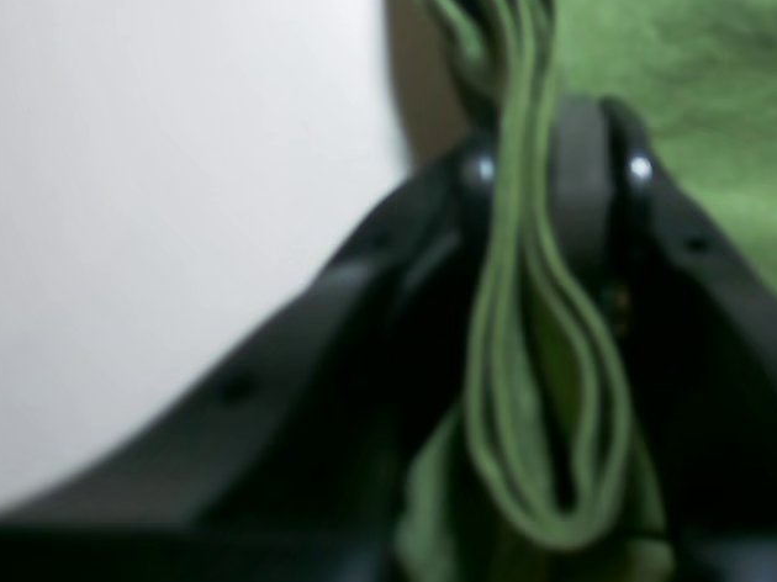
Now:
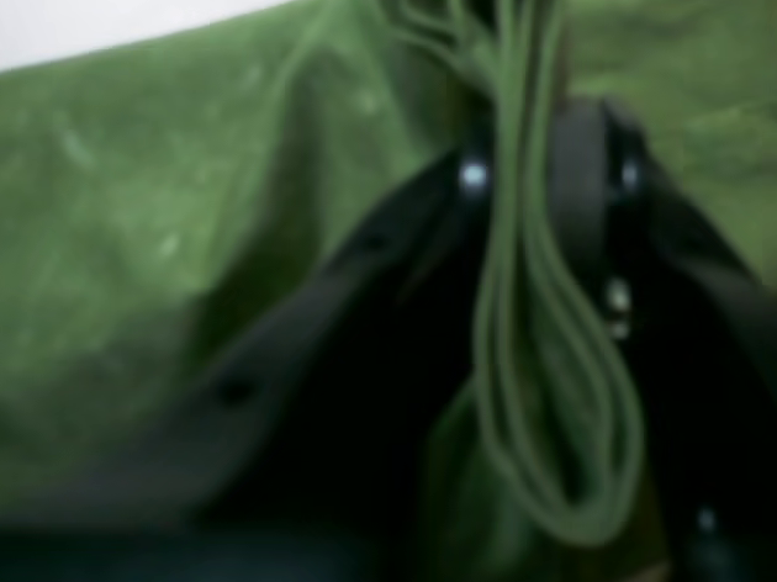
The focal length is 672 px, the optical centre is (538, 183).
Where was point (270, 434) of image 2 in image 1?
on the gripper
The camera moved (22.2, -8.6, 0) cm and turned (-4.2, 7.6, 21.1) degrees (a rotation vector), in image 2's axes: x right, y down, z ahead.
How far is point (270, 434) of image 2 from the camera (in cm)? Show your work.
Match in image 1: it moves with the camera, so can't triangulate
Estimated depth ~ 5.7 cm
